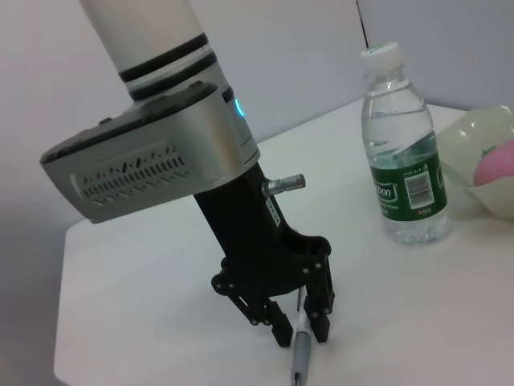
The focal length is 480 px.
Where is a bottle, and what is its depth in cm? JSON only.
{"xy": [406, 169], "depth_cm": 40.3}
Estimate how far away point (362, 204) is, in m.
0.555
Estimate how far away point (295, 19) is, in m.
0.843
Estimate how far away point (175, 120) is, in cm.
23.9
